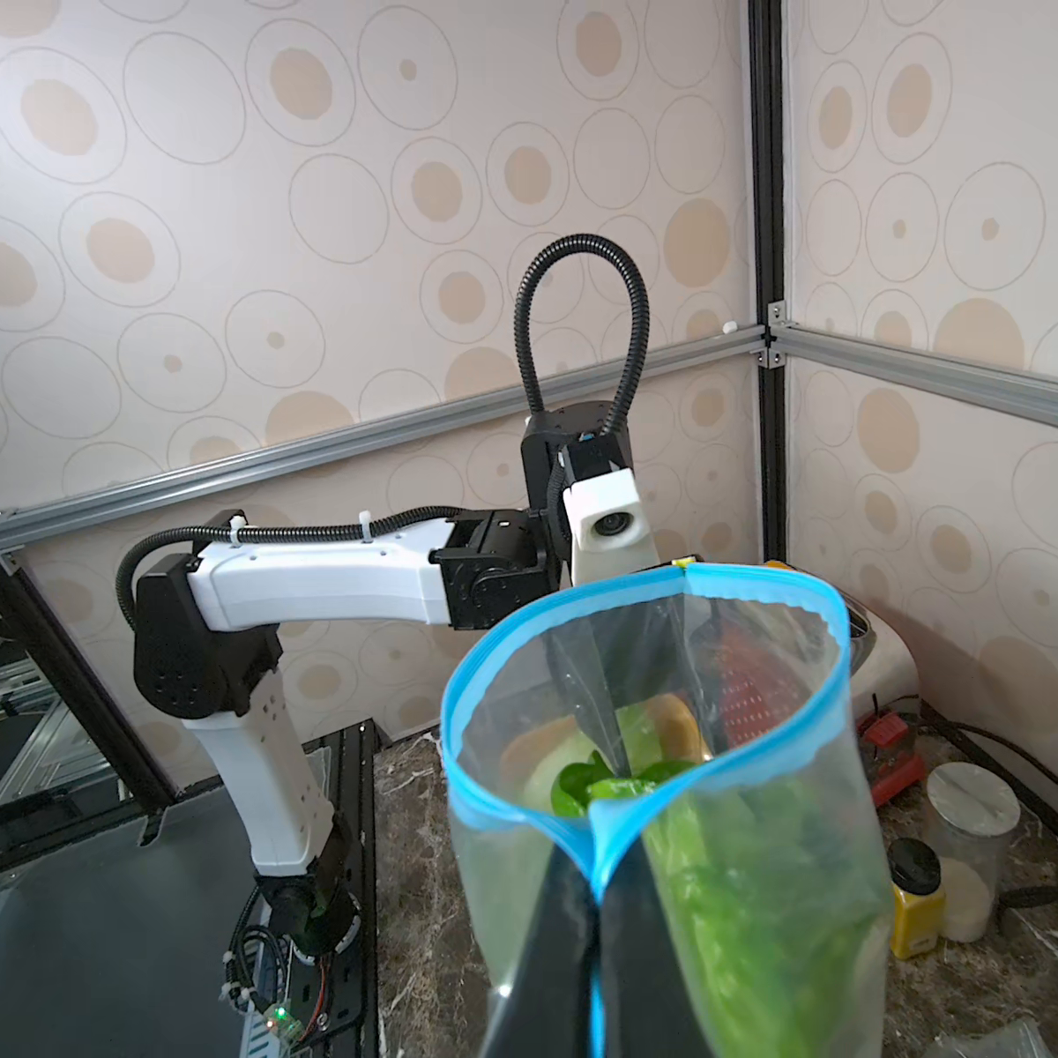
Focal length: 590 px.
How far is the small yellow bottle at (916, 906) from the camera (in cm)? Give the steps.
Actual span ≈ 10.7 cm
Edges: (915, 840), (918, 954)
Span in pixels = sqrt((918 - 915)^2 + (954 - 840)^2) = 114 px
Depth = focal length * actual span / span in pixels = 590 * 10.7 / 114 = 55.4 cm
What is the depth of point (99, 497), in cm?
68.3
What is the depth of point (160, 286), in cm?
64.2
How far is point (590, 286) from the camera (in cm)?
79.9
